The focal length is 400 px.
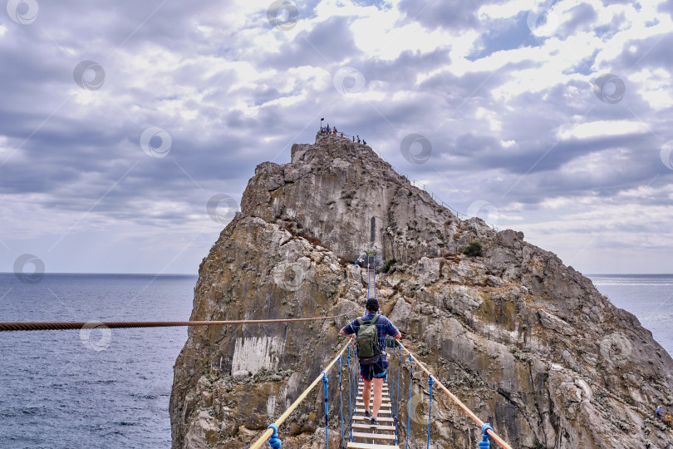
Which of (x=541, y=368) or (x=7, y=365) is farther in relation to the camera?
(x=7, y=365)

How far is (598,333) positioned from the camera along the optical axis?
93.4 ft

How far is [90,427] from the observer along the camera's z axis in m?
46.5

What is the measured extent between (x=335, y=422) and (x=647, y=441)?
1750cm

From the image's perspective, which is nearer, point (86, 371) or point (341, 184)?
point (341, 184)

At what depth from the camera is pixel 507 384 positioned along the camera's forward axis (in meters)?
24.4

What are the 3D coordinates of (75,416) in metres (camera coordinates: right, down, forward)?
(-32.64, 23.92, 49.34)

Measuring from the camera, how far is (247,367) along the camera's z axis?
30828mm

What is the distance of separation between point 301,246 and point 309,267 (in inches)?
98.9

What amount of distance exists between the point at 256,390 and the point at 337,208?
1902 cm

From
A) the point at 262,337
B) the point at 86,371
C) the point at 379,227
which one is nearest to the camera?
the point at 262,337

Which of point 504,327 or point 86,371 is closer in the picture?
point 504,327

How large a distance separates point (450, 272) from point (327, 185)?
16.3m

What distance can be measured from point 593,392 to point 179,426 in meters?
30.1

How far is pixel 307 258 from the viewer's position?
111ft

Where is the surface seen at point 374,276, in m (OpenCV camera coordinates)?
(3.28, 4.50, 34.25)

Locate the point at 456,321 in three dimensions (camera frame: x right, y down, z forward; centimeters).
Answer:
(837, 675, 2753)

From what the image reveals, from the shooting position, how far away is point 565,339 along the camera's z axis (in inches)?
1041

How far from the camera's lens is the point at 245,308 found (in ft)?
110

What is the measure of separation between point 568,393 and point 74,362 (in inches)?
3182

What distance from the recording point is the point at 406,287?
32.4 m

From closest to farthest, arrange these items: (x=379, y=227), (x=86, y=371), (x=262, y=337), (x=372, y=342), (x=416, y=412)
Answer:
1. (x=372, y=342)
2. (x=416, y=412)
3. (x=262, y=337)
4. (x=379, y=227)
5. (x=86, y=371)

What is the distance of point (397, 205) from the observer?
4116 cm
